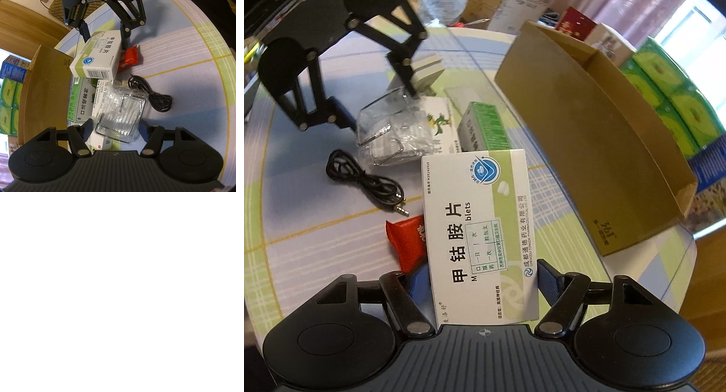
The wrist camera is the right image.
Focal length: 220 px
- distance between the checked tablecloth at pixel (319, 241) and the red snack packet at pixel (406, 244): 82 mm
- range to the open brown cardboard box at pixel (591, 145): 237 mm
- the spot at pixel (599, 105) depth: 209 mm
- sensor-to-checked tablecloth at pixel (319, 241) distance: 153 mm
